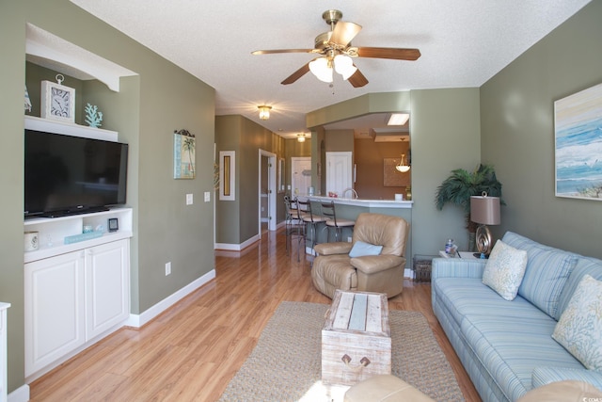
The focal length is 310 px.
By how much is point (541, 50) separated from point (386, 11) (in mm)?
1615

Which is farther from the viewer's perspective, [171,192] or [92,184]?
[171,192]

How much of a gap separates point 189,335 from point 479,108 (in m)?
4.42

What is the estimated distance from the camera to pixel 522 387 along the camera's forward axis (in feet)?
4.59

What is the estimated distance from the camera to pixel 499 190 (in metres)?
3.66

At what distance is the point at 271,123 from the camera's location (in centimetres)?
696

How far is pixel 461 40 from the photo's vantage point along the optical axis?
9.23 ft

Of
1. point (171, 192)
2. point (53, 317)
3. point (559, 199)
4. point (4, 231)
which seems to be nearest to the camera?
point (4, 231)

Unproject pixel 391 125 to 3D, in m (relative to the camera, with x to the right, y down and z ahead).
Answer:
(1.88, -1.56, 6.47)

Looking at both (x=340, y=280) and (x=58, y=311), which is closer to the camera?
(x=58, y=311)

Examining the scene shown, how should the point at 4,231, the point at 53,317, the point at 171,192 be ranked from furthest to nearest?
the point at 171,192 > the point at 53,317 > the point at 4,231

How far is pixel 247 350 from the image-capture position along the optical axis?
8.14ft

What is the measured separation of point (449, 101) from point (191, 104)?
340cm

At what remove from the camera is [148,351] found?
2.49 metres

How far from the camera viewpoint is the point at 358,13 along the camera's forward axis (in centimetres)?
237

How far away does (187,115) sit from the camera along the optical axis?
12.1 feet

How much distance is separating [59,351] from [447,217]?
442 cm

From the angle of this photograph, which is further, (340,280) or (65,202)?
(340,280)

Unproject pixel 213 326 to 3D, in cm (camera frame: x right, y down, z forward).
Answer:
(-82, 117, 291)

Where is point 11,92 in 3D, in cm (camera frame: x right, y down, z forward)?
(-171, -64, 185)

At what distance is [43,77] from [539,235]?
4.65 metres

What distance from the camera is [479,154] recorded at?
14.0 feet

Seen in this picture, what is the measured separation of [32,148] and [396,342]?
3025 millimetres
